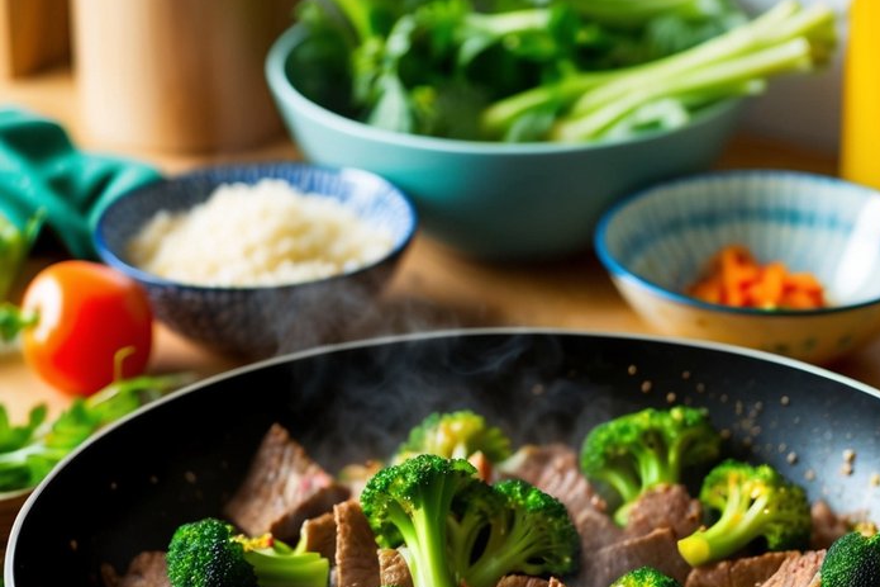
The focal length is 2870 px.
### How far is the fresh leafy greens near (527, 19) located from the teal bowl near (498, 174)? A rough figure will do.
0.1 metres

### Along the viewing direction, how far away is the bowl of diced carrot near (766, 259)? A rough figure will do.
1.3 metres

